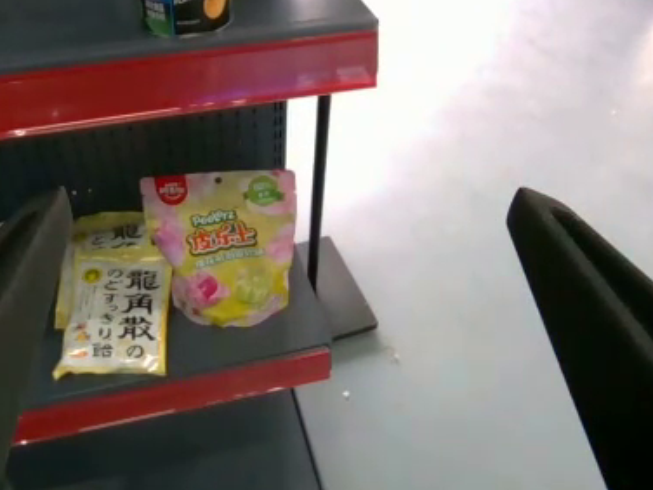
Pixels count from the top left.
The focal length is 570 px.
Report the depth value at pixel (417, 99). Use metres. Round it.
2.2 m.
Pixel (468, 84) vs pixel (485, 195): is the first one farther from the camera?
Yep.
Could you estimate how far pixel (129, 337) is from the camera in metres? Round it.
0.7 m.
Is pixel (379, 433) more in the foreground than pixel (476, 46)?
Yep.
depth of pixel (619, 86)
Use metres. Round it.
2.3 m.
